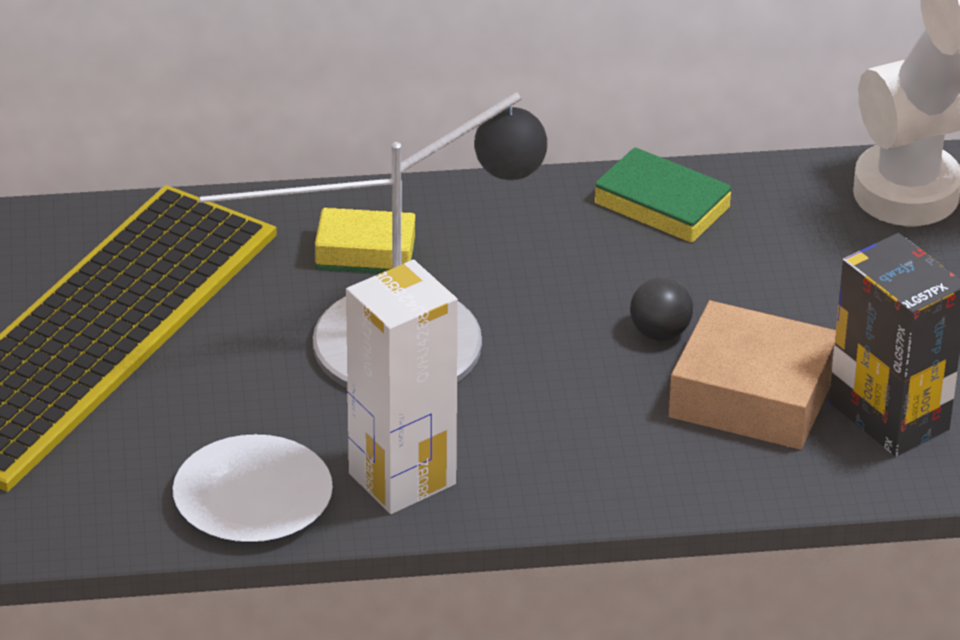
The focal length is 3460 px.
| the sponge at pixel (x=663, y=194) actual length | 0.12 meters |
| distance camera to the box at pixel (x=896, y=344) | 3.04 meters |
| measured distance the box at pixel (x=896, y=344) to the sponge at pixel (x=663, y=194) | 0.40 meters |
